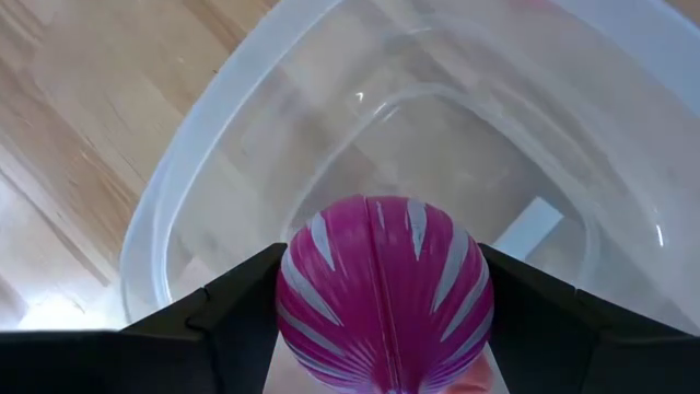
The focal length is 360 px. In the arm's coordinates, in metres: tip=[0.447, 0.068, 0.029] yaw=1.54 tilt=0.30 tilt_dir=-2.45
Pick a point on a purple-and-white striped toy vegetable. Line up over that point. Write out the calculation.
Purple-and-white striped toy vegetable: pixel (385, 291)
Going straight down, the gripper lands at: (385, 262)
Error right in the image ≈ 0.004 m
Error up in the image ≈ 0.004 m
Image right, in the arm's axes = (cos(yaw), sin(yaw)) = (cos(1.54), sin(1.54)) = (0.031, 1.000)
Image up, in the arm's axes = (-sin(yaw), cos(yaw)) = (-1.000, 0.031)
Move = error right * image right + error up * image up = 0.004 * (0.031, 1.000) + 0.004 * (-1.000, 0.031) = (-0.004, 0.004) m
Goal = tip + move = (0.447, 0.068) + (-0.004, 0.004) = (0.443, 0.072) m
Distance to move = sqrt((-0.004)^2 + 0.004^2) = 0.006 m
Lined up to begin with (within 0.02 m)? 0.006 < 0.02, so yes
